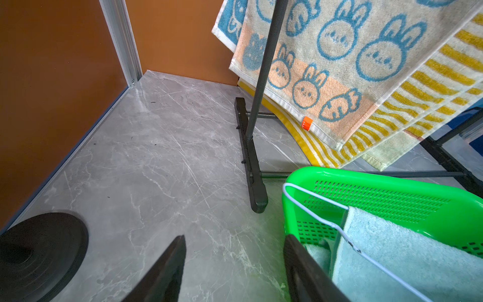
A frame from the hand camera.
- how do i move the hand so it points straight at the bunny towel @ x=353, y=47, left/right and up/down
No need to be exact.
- 15 centimetres right / 10 centimetres up.
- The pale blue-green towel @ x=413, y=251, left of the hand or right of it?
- Right.
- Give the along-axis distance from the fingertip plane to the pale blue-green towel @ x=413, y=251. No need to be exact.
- Approx. 7 centimetres.
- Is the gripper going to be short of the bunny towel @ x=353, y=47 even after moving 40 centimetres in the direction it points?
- No.
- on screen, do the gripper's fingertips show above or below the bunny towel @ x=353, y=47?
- Below.
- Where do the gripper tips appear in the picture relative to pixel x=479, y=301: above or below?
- Above.
